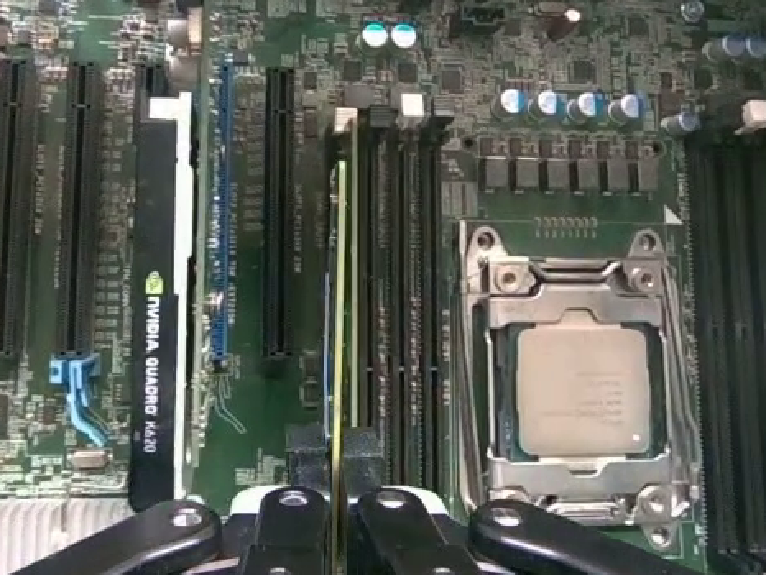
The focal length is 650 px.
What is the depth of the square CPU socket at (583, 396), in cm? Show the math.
Real size: about 4.3 cm
Opposite edges: (579, 318), (587, 456)
Size in pixels = sqrt((587 - 579)^2 + (456 - 318)^2) = 138 px
Depth = focal length * real size / size in pixels = 650 * 4.3 / 138 = 20.3 cm
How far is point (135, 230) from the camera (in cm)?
13.6
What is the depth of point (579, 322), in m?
0.206
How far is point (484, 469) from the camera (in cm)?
20.2
